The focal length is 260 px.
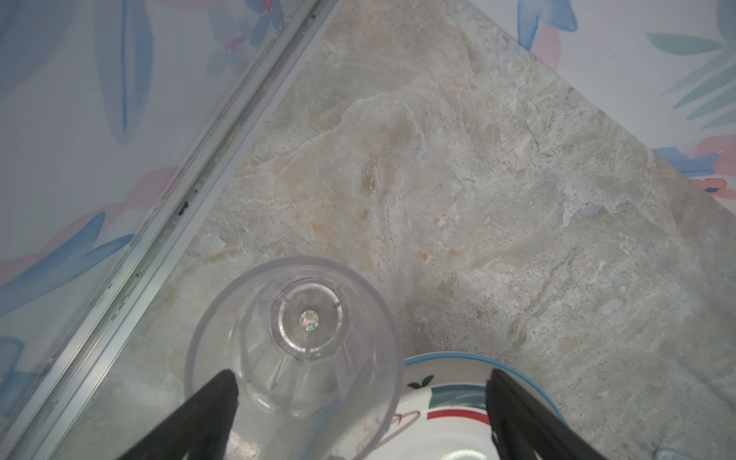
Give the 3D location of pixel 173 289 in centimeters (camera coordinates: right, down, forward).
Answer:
(-13.0, 3.4, 17.6)

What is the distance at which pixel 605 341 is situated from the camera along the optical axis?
0.736ft

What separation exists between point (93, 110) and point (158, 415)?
0.586ft

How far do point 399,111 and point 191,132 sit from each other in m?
0.174

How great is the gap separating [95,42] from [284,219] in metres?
0.124

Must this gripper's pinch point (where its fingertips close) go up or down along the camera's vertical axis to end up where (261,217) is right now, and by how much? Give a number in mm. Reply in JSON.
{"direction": "up", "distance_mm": 63}

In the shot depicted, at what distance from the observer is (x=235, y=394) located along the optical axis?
9.3cm

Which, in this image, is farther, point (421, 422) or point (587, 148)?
point (587, 148)

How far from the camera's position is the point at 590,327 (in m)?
0.223

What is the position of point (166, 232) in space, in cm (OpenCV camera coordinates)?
(-17.3, -0.4, 22.7)

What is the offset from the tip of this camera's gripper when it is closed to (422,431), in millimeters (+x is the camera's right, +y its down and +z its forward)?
(38, 62, 64)

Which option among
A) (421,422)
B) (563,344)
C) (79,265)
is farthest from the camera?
(563,344)

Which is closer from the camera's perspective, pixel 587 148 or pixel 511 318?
pixel 511 318

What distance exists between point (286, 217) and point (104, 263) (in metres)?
0.151

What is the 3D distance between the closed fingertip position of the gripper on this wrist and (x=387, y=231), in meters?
0.122

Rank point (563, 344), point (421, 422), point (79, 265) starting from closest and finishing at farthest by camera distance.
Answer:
point (421, 422) → point (79, 265) → point (563, 344)

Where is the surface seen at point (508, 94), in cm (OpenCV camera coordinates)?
(12.8, -11.6, 22.4)

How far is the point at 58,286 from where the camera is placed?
6.85 inches

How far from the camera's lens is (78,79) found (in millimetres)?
125

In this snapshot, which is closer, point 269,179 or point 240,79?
point 269,179

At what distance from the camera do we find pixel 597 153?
0.235 metres

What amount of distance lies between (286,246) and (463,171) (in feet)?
0.502

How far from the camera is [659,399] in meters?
0.229

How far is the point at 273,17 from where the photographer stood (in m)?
0.230

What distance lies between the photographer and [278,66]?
0.797 ft

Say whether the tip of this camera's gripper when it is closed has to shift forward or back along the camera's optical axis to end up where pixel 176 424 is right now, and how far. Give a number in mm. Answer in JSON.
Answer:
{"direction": "back", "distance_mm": 26}

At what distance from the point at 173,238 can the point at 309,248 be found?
0.437 ft
